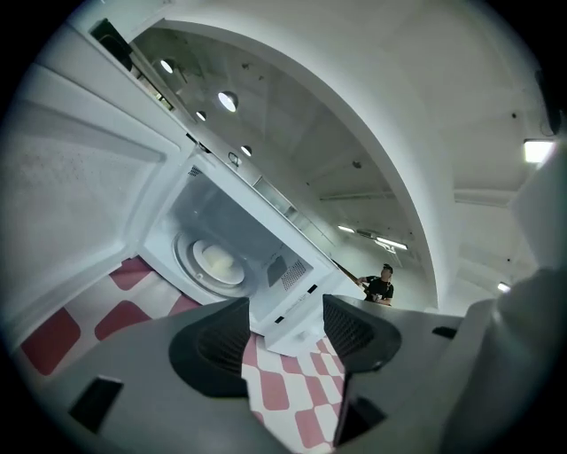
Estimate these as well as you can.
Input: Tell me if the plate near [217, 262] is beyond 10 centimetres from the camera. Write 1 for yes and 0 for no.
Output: 1
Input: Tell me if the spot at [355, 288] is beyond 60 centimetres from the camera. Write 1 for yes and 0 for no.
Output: 0
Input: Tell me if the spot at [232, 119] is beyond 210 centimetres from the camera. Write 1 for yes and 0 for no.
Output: 1
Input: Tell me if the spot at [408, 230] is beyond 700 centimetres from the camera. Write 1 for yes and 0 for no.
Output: 0
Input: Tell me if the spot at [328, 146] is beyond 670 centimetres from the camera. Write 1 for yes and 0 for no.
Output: 0
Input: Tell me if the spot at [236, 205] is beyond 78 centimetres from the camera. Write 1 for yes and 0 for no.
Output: 0
